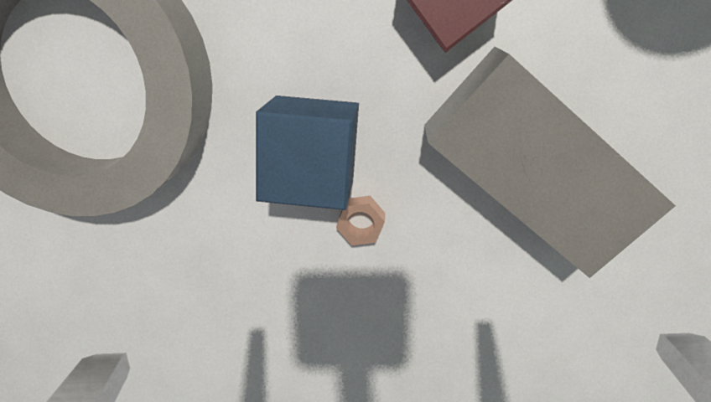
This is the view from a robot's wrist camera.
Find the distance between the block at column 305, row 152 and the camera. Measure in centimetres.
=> About 19.4 cm from the camera.
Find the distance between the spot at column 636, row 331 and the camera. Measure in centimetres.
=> About 25.2 cm from the camera.
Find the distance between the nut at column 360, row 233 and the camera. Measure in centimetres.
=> About 23.8 cm from the camera.
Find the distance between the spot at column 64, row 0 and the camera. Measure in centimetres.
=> About 21.6 cm from the camera.
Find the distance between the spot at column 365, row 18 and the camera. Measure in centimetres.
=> About 20.9 cm from the camera.
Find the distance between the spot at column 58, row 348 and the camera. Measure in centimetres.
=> About 28.4 cm from the camera.
